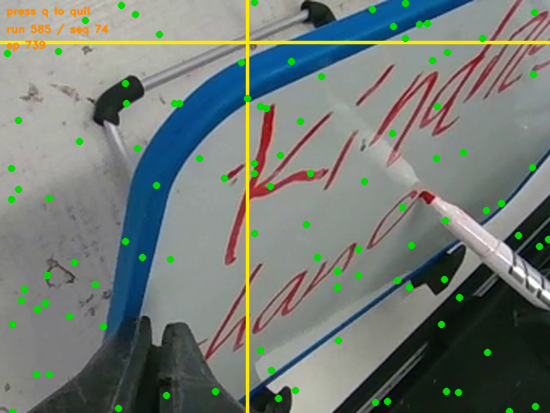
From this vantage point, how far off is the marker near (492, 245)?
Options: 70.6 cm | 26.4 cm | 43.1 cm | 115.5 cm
26.4 cm
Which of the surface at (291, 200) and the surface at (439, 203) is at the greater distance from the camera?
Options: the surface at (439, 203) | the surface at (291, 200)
the surface at (439, 203)
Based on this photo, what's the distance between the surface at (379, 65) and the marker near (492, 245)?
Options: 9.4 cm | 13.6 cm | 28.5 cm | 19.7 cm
13.6 cm
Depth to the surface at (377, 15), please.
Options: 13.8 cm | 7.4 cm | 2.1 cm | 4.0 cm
13.8 cm
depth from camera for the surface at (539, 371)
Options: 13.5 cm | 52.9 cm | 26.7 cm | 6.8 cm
52.9 cm
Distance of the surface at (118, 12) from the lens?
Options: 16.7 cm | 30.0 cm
30.0 cm
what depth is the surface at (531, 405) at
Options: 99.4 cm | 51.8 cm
51.8 cm
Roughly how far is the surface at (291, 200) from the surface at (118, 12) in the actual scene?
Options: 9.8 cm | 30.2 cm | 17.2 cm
17.2 cm
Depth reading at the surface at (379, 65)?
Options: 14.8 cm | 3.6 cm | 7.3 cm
14.8 cm
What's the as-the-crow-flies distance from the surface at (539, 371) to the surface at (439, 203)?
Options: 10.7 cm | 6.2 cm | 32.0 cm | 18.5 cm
32.0 cm
